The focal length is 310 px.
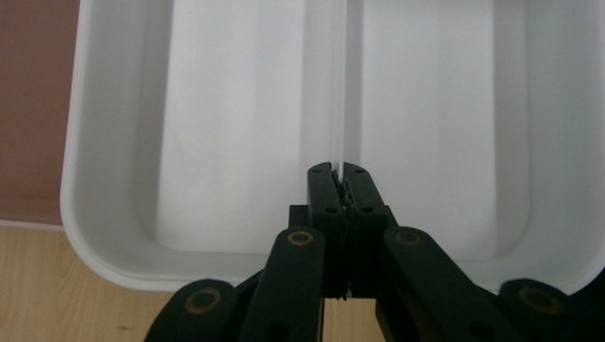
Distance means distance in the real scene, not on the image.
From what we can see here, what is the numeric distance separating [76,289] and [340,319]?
237mm

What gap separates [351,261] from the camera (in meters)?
0.081

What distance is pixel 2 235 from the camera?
0.943ft

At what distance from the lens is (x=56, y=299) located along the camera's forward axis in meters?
0.279

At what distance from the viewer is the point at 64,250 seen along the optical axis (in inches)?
11.07

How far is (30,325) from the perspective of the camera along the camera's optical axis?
0.279 meters

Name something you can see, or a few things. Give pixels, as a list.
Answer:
- thin central partition [340, 86]

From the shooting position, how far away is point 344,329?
25.6cm

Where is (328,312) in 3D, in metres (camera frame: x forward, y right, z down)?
(0.258, 0.022, 0.118)

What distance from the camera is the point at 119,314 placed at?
0.272 m

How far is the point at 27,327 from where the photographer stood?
0.916 ft

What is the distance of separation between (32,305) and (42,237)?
62mm

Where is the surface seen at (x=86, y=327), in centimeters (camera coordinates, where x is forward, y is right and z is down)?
(27.4, -19.3, 13.9)
